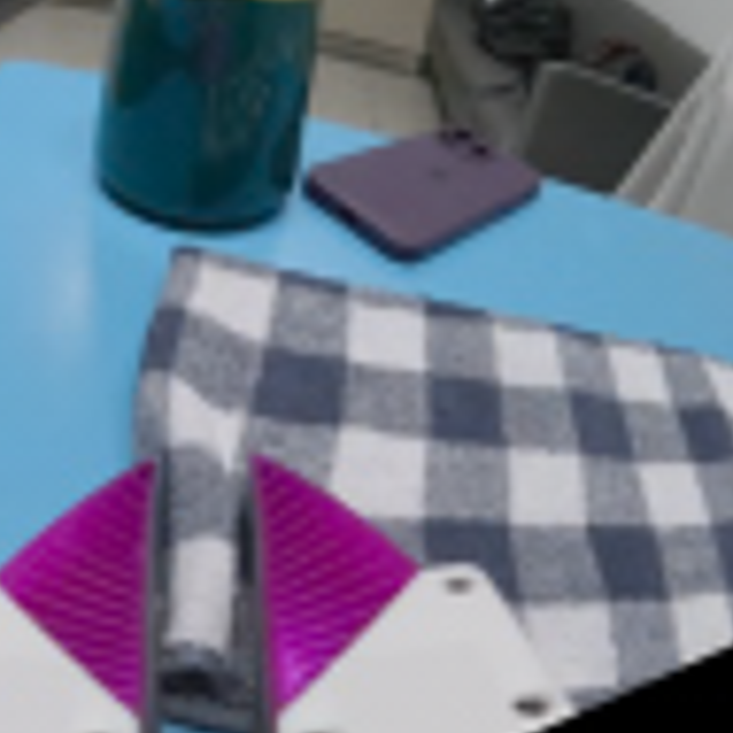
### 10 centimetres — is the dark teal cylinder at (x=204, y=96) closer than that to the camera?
no

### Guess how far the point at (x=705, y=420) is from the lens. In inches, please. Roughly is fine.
11 inches

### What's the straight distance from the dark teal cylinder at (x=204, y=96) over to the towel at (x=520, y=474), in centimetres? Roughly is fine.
19 centimetres

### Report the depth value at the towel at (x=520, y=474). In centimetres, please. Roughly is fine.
23 centimetres

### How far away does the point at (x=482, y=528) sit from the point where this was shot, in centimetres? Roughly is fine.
21 centimetres

